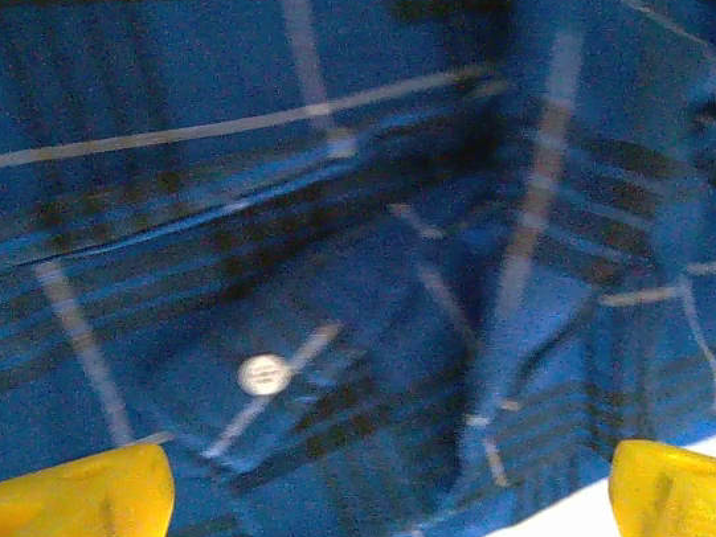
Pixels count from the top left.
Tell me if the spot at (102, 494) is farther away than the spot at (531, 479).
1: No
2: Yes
1
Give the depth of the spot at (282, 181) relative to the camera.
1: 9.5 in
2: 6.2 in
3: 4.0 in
2
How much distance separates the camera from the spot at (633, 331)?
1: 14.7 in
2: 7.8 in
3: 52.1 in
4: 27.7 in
2
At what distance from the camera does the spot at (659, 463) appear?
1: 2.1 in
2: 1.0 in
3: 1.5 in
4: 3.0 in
4
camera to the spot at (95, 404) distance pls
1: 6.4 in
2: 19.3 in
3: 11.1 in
1
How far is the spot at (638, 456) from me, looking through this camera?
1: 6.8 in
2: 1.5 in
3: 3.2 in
3
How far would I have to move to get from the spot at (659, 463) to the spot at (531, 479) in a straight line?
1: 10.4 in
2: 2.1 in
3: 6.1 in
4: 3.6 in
3
